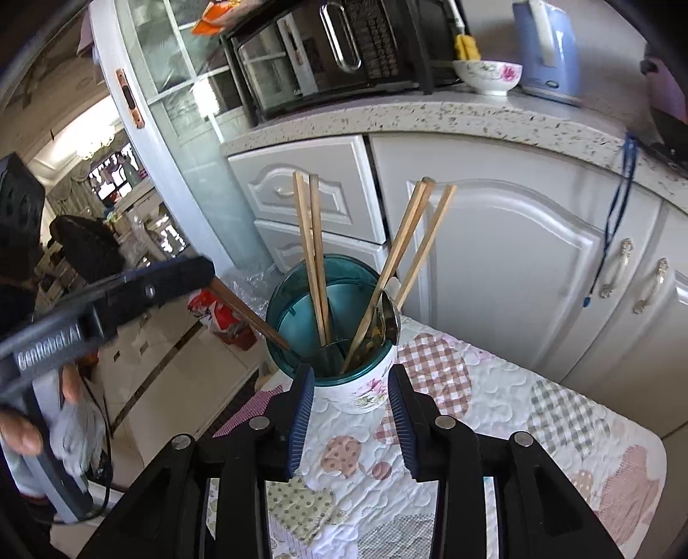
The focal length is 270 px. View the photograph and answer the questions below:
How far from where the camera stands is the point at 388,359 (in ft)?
0.712

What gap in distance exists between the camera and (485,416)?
246 millimetres

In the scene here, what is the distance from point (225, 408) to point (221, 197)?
0.784 m

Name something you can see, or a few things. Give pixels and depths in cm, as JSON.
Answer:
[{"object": "metal spoon", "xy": [387, 320], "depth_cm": 20.4}]

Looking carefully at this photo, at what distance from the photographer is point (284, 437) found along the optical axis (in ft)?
0.230

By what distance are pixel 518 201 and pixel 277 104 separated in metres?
0.587

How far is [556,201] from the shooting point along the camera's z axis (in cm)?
23.7

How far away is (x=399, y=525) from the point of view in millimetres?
192

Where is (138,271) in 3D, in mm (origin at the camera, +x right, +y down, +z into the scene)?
(-100, -16, 98)

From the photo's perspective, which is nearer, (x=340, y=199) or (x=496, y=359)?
(x=496, y=359)

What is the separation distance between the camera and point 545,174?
22.4cm

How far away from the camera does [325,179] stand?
455mm

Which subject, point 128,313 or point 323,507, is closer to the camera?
point 128,313

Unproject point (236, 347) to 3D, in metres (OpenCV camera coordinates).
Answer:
(-0.505, 0.191, 1.126)

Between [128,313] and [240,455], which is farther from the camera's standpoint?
[128,313]

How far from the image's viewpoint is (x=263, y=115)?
0.575 meters

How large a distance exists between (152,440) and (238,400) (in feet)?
1.847

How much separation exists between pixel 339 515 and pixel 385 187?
1.547 feet
